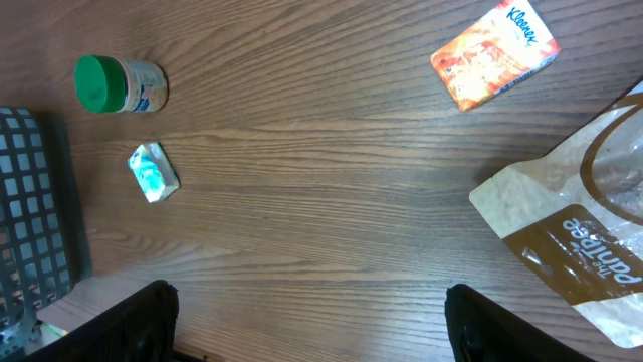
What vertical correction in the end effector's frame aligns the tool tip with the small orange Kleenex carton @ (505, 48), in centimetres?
up: 6.0 cm
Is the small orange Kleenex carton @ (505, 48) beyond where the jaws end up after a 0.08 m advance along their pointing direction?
yes
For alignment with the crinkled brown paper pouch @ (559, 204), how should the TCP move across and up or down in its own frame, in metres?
right: 0.165 m, then down: 0.037 m
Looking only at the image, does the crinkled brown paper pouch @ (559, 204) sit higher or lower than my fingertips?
higher
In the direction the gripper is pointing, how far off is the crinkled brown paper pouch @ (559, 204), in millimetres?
124 mm
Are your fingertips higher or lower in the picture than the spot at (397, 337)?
higher
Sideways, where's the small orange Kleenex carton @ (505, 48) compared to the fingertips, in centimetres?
right: 13.5 cm
